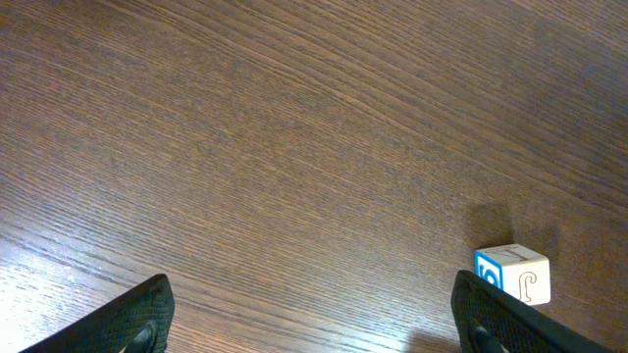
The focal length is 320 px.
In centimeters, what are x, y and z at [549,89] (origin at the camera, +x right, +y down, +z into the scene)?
(16.0, -6.0, 21.5)

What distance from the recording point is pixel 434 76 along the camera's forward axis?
20.9 centimetres

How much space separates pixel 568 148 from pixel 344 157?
15.8 centimetres

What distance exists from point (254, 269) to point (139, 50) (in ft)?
0.51

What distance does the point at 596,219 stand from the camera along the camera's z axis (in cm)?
22.7

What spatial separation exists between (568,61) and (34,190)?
0.36 m

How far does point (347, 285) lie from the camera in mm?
219

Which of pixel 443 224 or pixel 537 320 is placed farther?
pixel 443 224

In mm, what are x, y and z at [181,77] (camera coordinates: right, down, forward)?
(-83, -62, 197)

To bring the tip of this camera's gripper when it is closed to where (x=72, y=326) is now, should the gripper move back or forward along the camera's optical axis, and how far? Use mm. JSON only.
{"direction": "back", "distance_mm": 30}

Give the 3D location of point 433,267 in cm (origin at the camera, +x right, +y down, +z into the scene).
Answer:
(8.3, 6.3, 22.2)

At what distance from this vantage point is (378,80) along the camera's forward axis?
0.676 feet

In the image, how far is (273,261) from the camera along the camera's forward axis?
0.21 m

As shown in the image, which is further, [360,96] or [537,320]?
[360,96]

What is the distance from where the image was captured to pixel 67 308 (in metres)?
0.21

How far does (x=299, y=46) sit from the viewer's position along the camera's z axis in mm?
200

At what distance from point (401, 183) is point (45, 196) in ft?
0.75

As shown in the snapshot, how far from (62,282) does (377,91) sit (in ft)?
0.78

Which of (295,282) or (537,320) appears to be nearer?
(537,320)

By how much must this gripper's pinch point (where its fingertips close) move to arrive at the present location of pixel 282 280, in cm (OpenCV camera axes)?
(-2.1, 3.6, 12.0)

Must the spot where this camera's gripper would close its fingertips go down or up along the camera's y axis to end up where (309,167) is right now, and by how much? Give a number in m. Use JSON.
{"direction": "up", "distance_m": 0.040}

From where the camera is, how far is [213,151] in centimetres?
20.3

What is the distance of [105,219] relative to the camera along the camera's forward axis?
0.20 meters

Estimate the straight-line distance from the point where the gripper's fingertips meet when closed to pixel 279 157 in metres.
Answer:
0.12
